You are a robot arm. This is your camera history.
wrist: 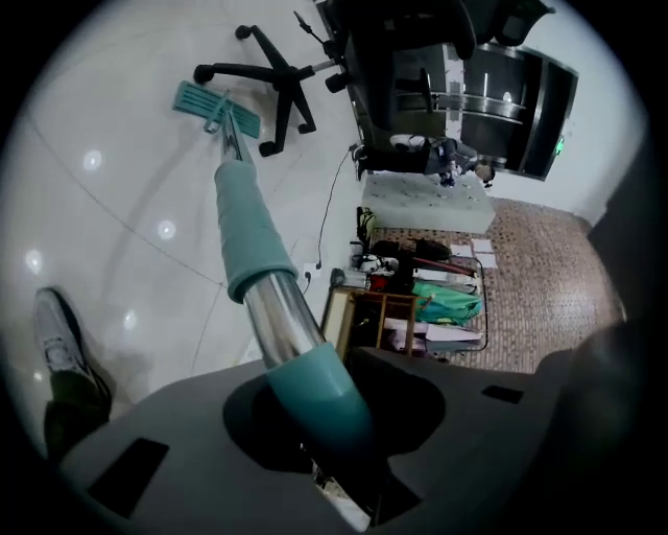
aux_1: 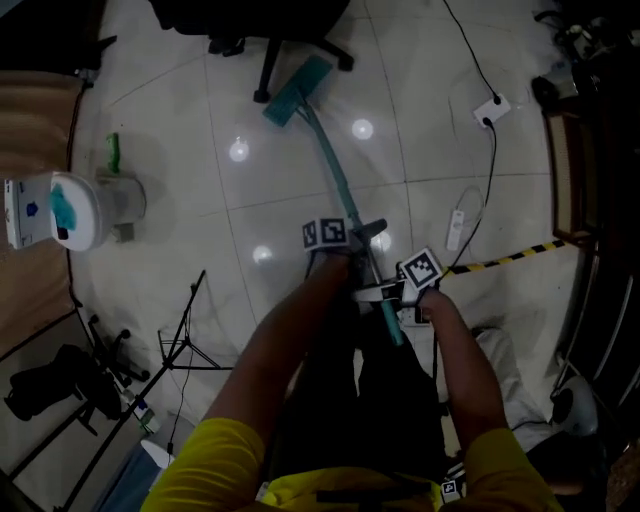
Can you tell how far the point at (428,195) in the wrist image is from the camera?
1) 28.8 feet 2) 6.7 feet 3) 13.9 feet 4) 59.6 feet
2
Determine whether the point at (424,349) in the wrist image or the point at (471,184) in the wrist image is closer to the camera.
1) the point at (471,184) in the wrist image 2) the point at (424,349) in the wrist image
2
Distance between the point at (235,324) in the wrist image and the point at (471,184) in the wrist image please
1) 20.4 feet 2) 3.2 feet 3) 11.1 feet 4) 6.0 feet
3
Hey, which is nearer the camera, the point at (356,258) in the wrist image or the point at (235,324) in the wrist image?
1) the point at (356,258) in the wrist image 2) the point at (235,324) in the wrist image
2
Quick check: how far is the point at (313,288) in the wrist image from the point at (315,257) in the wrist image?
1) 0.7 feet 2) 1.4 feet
1
